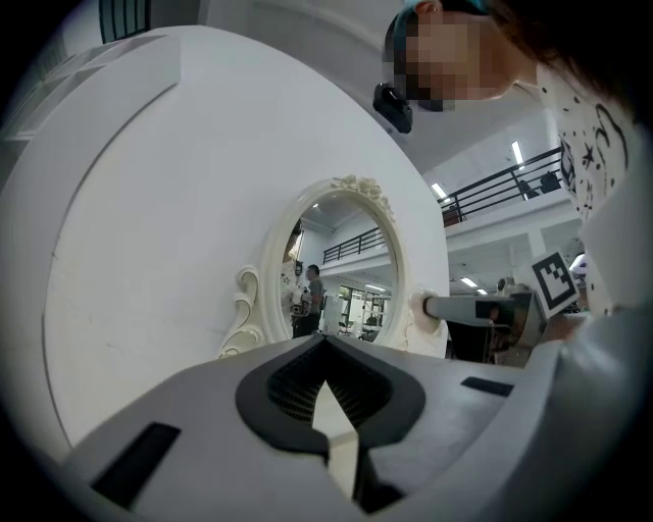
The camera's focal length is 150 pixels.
Input: Identify the one closer to the camera: the spot at column 282, row 183 or the spot at column 410, row 195. Tell me briefly.
Output: The spot at column 282, row 183 is the nearer one.
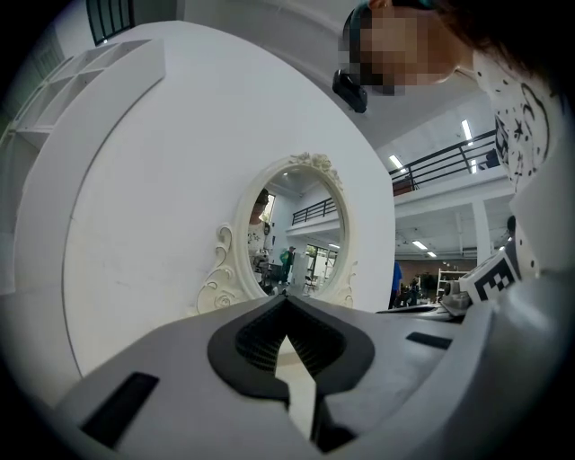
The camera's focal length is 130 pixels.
Input: Identify the one closer to the camera: the spot at column 188, row 214 or the spot at column 322, row 122. Tell me briefly.
Output: The spot at column 188, row 214 is the nearer one.
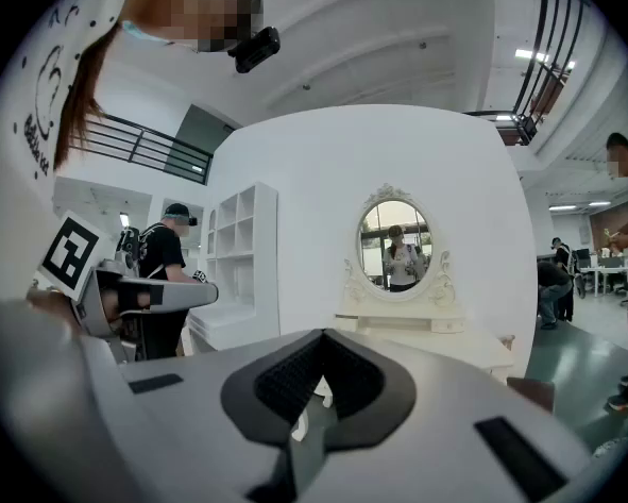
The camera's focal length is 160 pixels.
Input: Identify the one closer to the camera: the spot at column 310, row 201 or the spot at column 349, row 199. Tell me briefly.
Output: The spot at column 349, row 199 is the nearer one.
